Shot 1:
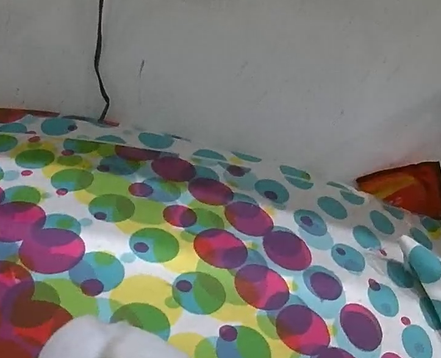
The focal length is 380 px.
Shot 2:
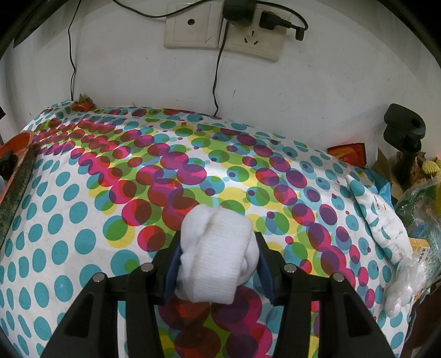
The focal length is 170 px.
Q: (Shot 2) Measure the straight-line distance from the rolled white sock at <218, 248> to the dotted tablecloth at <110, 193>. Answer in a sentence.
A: My estimate is 130 millimeters.
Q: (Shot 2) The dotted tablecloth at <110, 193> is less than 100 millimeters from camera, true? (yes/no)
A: No
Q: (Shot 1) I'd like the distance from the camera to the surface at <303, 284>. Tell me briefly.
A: 189 millimeters or so.
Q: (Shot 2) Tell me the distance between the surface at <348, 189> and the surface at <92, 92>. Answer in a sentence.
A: It comes to 532 millimeters.
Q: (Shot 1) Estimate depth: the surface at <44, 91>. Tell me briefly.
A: 264 millimeters from the camera.
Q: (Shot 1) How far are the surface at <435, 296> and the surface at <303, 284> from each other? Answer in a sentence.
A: It's about 95 millimeters.
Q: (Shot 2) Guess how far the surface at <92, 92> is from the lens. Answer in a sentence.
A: That's 256 millimeters.
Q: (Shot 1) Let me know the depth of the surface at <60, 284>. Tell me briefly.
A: About 146 millimeters from the camera.
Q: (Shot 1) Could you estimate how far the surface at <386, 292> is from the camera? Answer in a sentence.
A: It's 206 millimeters away.
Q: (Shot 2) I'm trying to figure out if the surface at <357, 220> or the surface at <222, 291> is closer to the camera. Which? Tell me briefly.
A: The surface at <222, 291>, I think.
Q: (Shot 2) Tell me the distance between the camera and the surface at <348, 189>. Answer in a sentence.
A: It's roughly 198 millimeters from the lens.
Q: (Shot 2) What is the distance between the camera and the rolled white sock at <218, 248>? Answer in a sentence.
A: It's 82 millimeters away.
